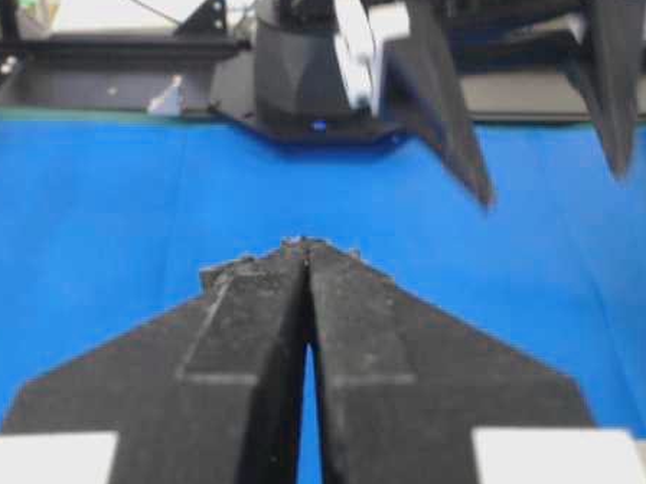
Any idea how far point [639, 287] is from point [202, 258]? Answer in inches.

11.7 inches.

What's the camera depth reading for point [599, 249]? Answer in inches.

26.1 inches.

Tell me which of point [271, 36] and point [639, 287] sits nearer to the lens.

Point [639, 287].

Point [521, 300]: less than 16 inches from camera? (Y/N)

N.

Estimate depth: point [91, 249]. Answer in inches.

25.9 inches.

